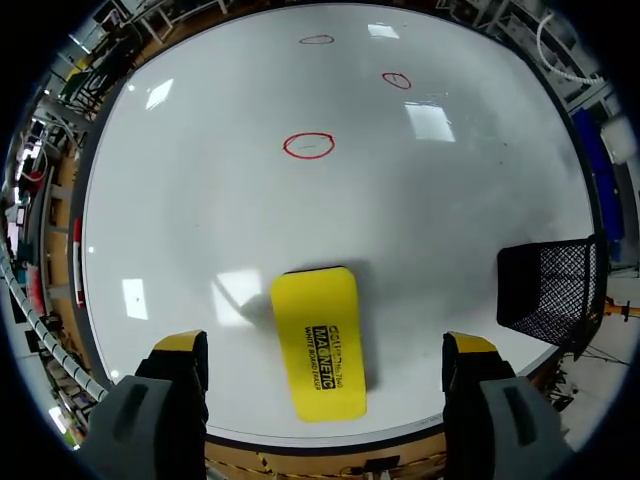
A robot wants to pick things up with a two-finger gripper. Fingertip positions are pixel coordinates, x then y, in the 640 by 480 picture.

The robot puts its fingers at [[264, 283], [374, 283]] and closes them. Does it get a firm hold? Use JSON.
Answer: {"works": false, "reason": "off_balance"}

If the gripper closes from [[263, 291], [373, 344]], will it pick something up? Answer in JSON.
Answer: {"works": true}

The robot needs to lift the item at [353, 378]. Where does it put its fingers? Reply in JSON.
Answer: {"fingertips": [[273, 350], [374, 340]]}

